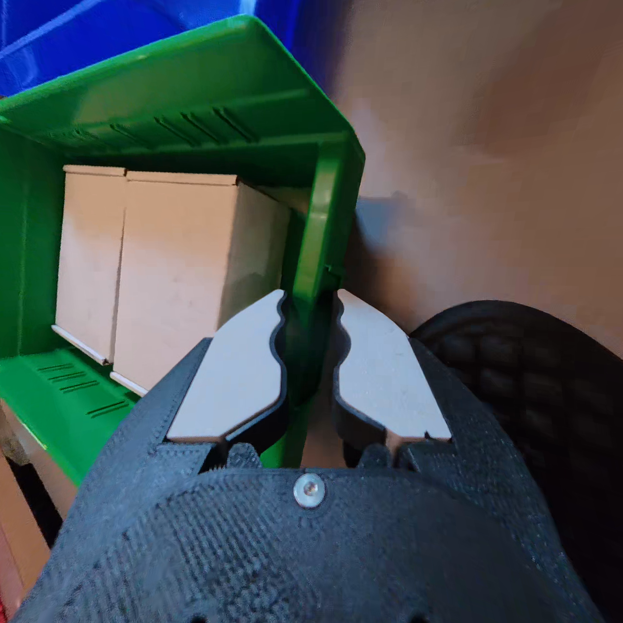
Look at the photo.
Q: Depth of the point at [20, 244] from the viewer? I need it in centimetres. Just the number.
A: 22.8
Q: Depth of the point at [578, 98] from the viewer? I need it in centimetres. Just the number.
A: 12.0
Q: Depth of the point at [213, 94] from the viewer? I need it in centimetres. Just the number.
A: 10.7
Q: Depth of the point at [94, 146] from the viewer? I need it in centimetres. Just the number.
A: 19.2
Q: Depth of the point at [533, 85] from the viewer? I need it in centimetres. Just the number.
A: 12.7
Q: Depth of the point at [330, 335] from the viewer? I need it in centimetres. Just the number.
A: 17.9
